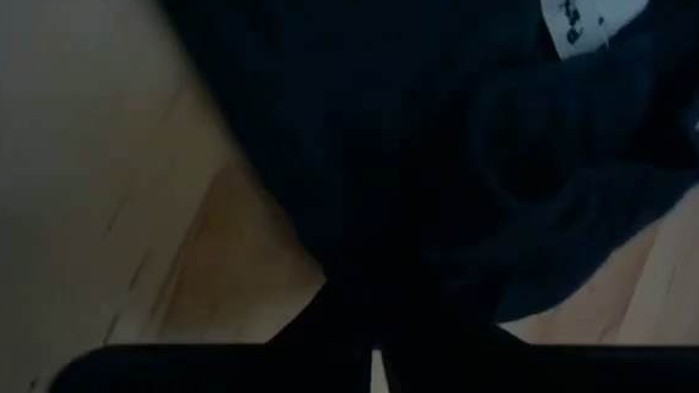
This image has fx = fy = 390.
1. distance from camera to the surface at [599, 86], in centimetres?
13.2
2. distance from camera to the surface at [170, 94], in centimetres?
7.8
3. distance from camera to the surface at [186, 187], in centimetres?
8.2
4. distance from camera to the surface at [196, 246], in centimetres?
8.5
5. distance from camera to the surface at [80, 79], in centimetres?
7.0
